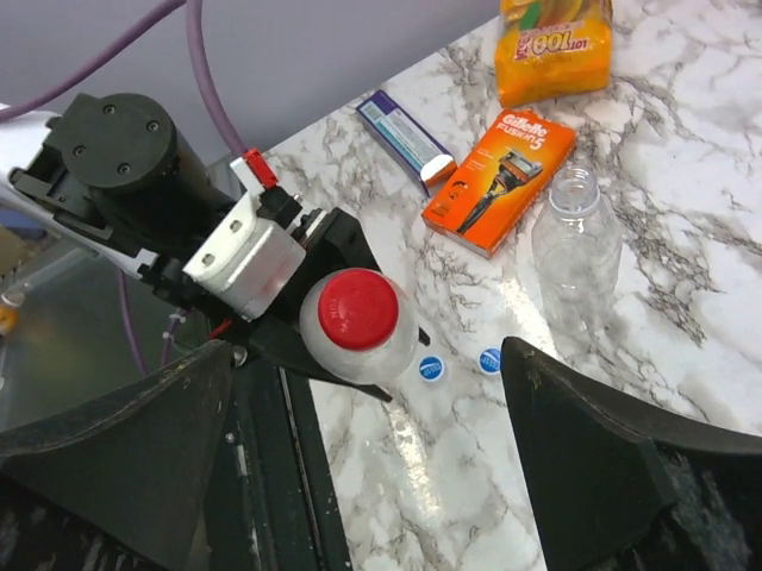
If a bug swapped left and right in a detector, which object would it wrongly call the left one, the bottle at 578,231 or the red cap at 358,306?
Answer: the bottle
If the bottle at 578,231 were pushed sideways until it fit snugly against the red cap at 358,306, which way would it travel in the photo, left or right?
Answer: left
